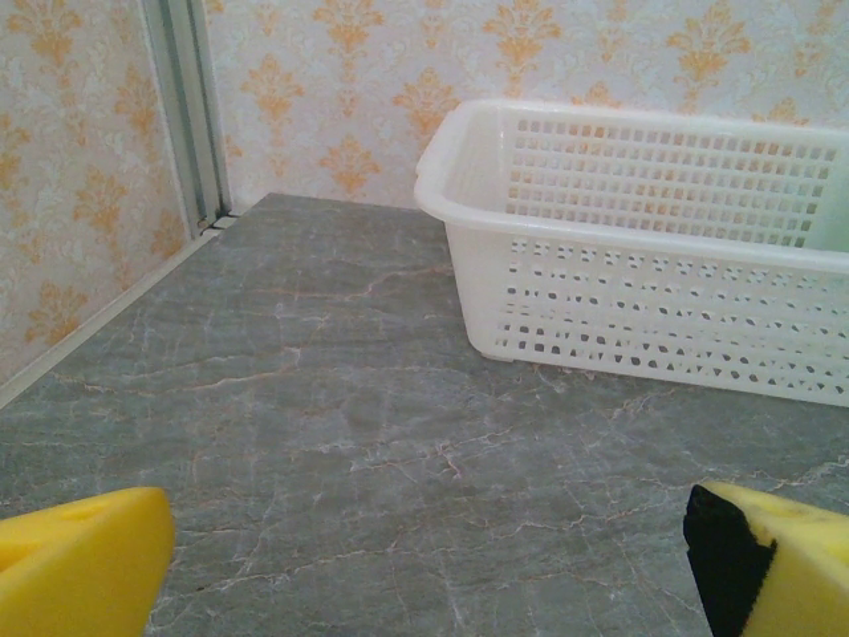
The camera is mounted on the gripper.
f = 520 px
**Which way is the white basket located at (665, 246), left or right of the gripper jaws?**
Right.

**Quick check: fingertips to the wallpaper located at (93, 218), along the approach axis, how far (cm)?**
32.1 centimeters.

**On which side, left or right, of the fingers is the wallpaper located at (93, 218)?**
Left.

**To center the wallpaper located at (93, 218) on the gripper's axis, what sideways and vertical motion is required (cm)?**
Left 25.7 centimeters, then down 3.2 centimeters.

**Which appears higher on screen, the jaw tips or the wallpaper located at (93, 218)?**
The wallpaper located at (93, 218).

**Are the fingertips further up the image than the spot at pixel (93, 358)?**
No.

